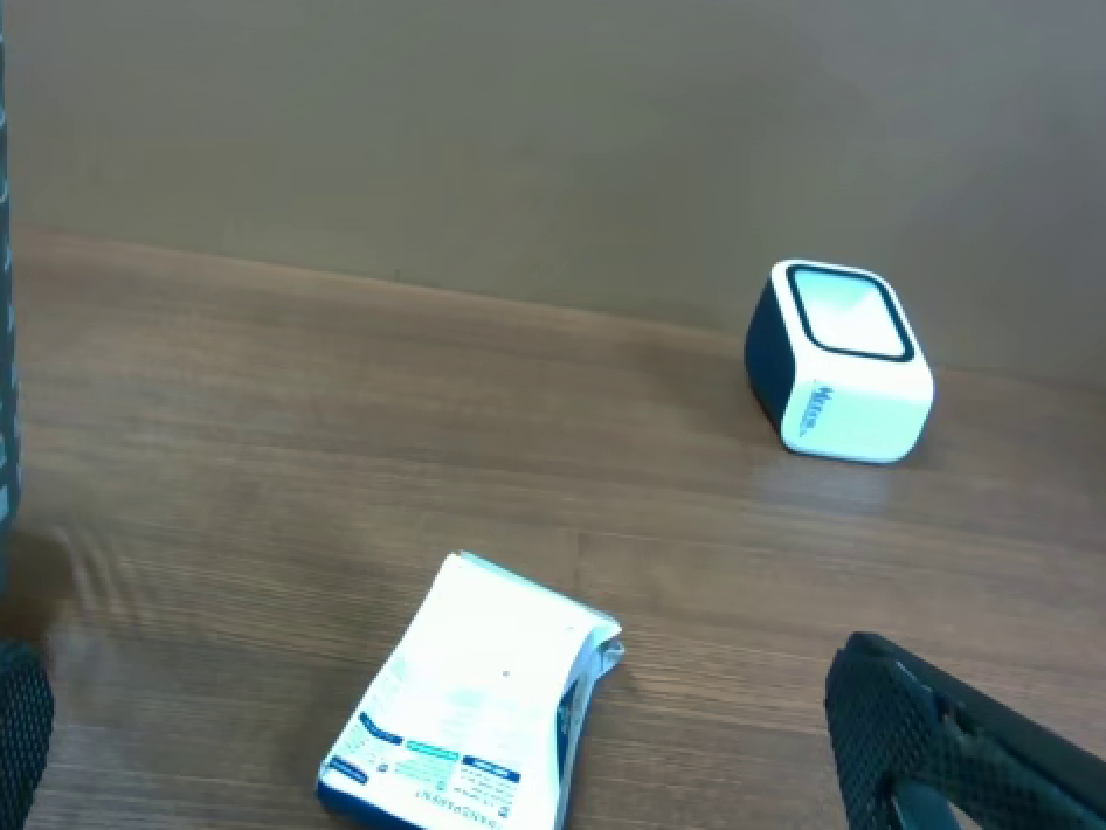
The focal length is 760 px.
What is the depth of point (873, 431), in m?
0.466
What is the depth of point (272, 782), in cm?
25.8
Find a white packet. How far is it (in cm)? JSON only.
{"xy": [454, 749], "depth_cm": 25.0}
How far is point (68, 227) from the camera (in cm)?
62.3
